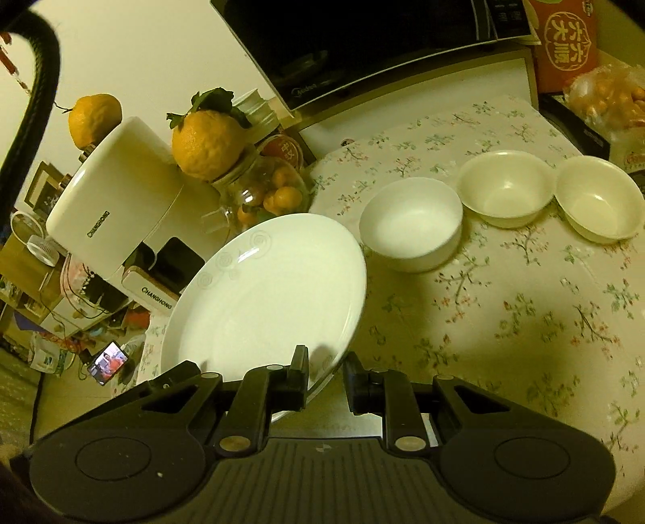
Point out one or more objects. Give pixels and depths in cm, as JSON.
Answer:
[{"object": "white bowl", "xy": [410, 224], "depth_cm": 34.0}]

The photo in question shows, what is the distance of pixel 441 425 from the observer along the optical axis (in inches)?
2.83

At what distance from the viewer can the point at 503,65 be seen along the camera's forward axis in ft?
1.174

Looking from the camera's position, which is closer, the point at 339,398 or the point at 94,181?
the point at 339,398

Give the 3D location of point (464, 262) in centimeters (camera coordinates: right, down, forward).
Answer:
(14.4, -2.2, 28.5)

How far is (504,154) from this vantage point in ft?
0.919

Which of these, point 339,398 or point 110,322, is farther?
point 110,322

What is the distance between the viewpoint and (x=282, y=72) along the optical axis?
0.366m

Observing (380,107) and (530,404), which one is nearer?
(530,404)

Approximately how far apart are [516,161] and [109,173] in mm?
511

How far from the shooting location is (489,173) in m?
0.299

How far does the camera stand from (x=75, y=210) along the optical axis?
0.296 m

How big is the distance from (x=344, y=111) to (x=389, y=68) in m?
0.126

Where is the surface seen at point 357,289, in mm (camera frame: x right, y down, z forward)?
(17, 3, 154)

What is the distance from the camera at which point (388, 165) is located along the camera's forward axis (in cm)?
42.5

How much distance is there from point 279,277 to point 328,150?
0.412m

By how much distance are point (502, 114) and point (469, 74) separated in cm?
9.9

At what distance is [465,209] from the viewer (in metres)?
0.317
